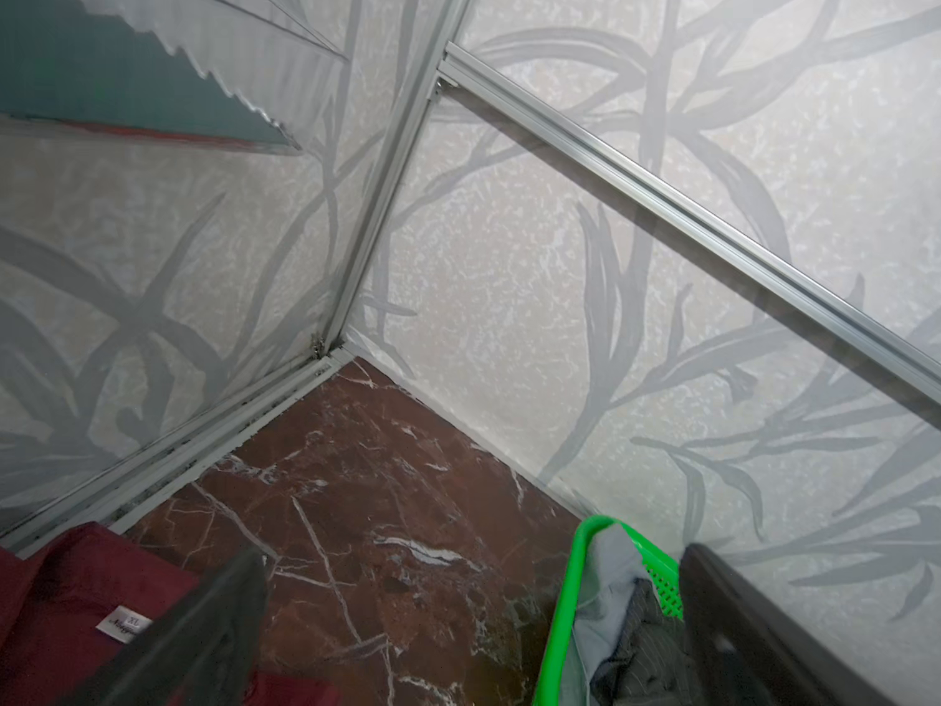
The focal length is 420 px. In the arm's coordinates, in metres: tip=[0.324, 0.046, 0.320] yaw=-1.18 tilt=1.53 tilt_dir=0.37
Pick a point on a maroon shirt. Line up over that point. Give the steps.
Maroon shirt: pixel (4, 605)
Where the gripper would land: below the image
Error right in the image ≈ -0.156 m
Error up in the image ≈ 0.081 m
Image right, in the arm's axes = (cos(yaw), sin(yaw)) = (cos(-1.18), sin(-1.18)) = (0.381, -0.925)
Image up, in the arm's axes = (-sin(yaw), cos(yaw)) = (0.925, 0.381)
Move = error right × image right + error up × image up = -0.156 × (0.381, -0.925) + 0.081 × (0.925, 0.381) = (0.015, 0.175) m
Target = tip + move = (0.324, 0.046) + (0.015, 0.175) = (0.339, 0.221) m
Distance to move = √(0.015² + 0.175²) = 0.176 m
Lined up to begin with (within 0.02 m)? 0.176 ≥ 0.02, so no
